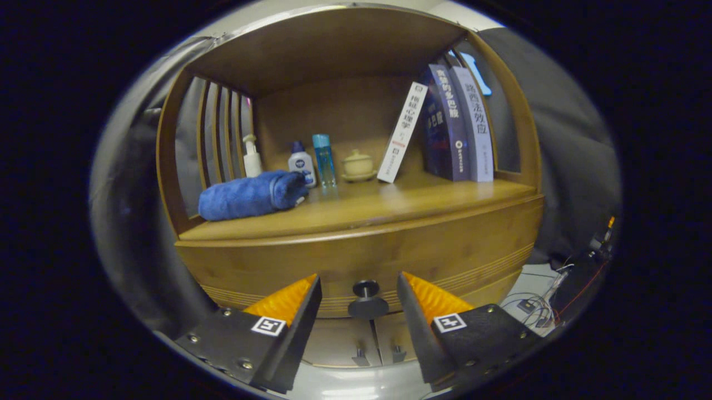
1. what depth is the rolled blue towel @ (250, 195) at
About 8.4in.
2. Between the spot at (485, 96) and the spot at (419, 116), which is nearer the lens?
The spot at (419, 116).
3. what depth is the spot at (399, 236) at
About 6.3in.
4. Report the depth value at the spot at (311, 238).
About 6.2in.
5. What's the z-distance of the spot at (226, 200) from the camera?
About 8.3in.
6. Can you tell how far the spot at (334, 102) is from the camera?
About 16.9in.
7. What's the as-the-crow-flies distance from the rolled blue towel @ (250, 195) to the spot at (334, 102)?
About 15.5in.
8. What distance separates the spot at (376, 232) from the camera?
About 6.2in.
